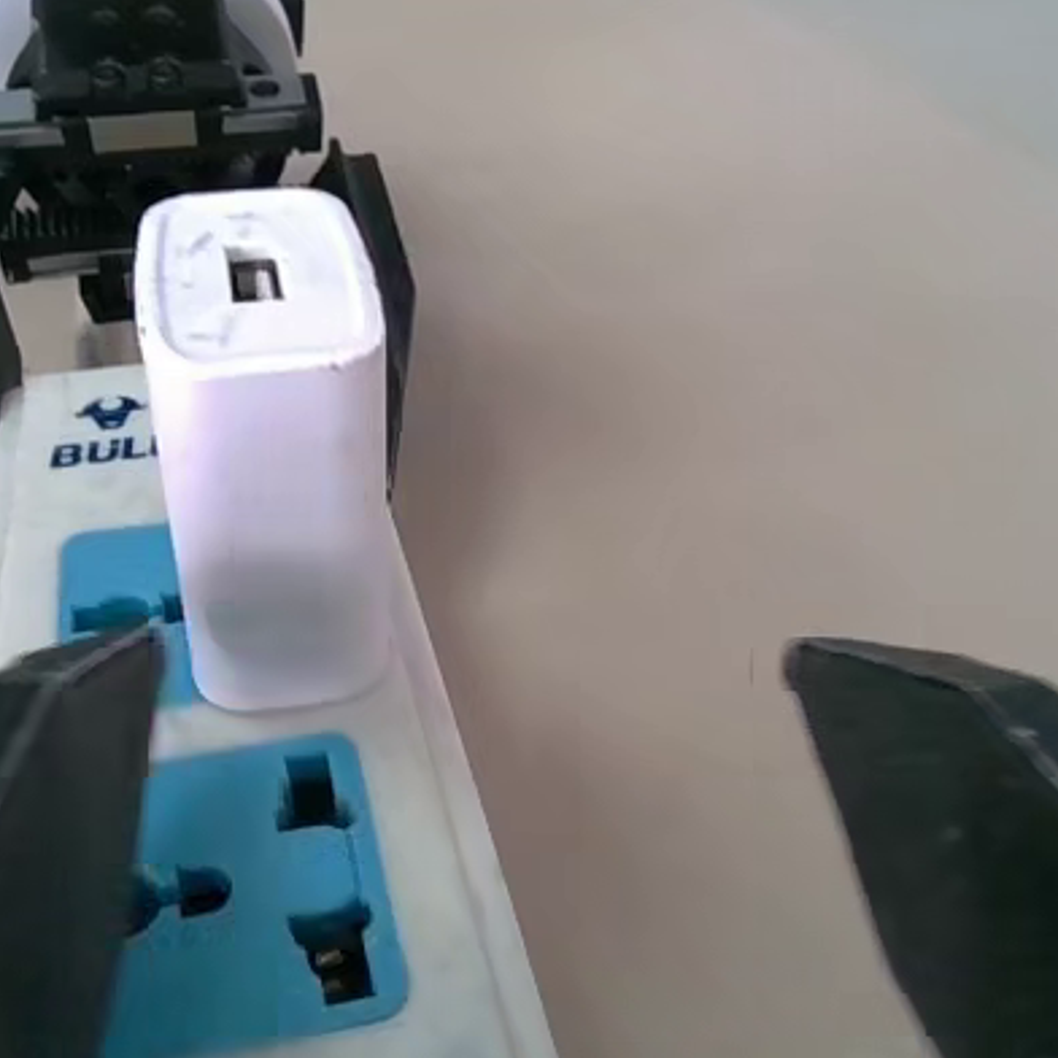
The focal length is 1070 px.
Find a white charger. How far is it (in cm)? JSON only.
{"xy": [260, 457], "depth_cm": 11.0}
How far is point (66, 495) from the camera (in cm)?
15.6
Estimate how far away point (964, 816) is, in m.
0.08
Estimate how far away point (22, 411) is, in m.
0.17
